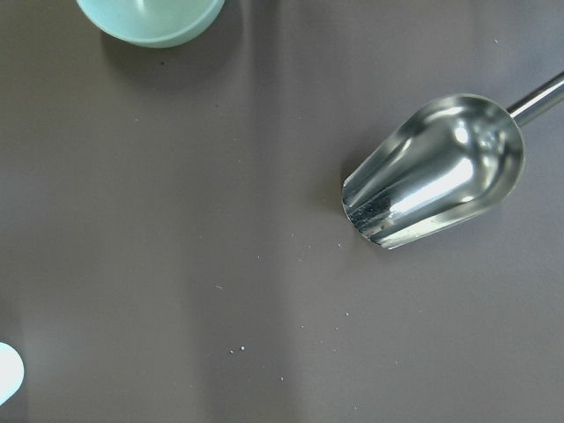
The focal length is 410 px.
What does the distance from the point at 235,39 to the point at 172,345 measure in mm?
293

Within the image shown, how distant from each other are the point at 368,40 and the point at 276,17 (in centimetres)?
8.7

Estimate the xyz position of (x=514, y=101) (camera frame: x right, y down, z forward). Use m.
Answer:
(0.202, -0.095, 0.356)

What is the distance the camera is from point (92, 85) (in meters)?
0.388

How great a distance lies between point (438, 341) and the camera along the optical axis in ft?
1.192

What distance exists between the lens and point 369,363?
36.9cm

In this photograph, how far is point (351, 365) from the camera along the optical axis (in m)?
0.371

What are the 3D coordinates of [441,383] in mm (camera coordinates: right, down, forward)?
(142, 155, 364)

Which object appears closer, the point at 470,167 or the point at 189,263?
the point at 470,167

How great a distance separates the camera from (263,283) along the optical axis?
1.236 ft

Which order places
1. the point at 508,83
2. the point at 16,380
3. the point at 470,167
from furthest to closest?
the point at 16,380 → the point at 508,83 → the point at 470,167

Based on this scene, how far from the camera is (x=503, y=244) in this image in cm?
35.8

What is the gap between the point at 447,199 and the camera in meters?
0.338

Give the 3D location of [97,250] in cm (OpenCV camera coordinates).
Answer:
(-17.8, 3.9, 39.0)

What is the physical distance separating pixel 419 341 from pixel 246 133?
0.803 ft

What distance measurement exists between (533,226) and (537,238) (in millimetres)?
10

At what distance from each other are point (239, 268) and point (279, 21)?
0.229 meters

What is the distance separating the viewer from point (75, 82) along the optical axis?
0.390m

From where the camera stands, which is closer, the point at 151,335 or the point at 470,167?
the point at 470,167

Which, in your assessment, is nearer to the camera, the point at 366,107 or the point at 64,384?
the point at 366,107

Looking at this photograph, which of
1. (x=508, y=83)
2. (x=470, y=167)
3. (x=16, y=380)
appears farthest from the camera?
(x=16, y=380)

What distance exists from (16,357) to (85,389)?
74 mm

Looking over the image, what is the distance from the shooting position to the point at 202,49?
1.242 feet
